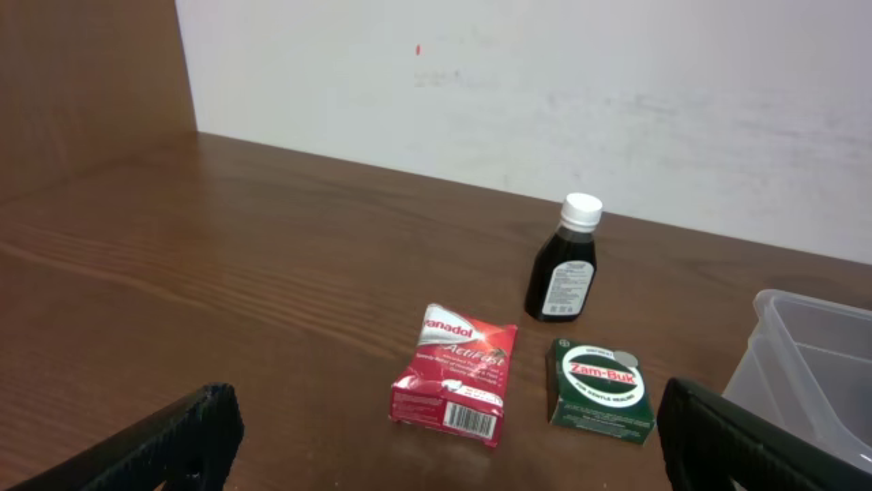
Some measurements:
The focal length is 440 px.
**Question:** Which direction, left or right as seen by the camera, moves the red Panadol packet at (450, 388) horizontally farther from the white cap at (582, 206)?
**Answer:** left

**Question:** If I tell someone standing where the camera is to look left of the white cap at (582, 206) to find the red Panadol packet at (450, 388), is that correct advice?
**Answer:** yes

